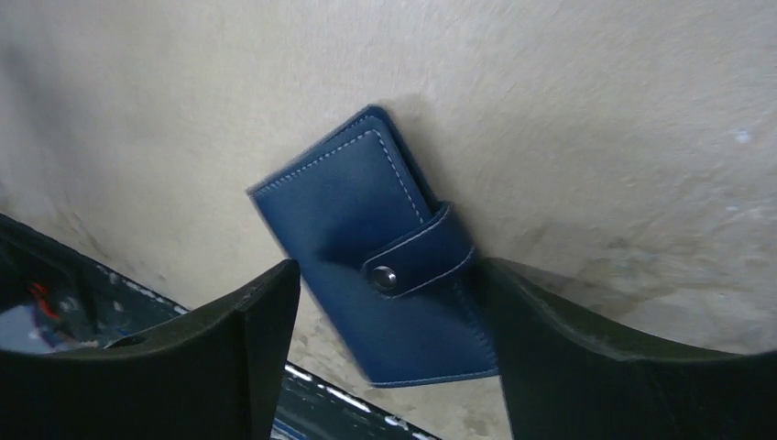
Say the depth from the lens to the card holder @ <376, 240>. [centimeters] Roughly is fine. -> 15cm
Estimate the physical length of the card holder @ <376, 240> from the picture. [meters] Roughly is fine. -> 0.11m
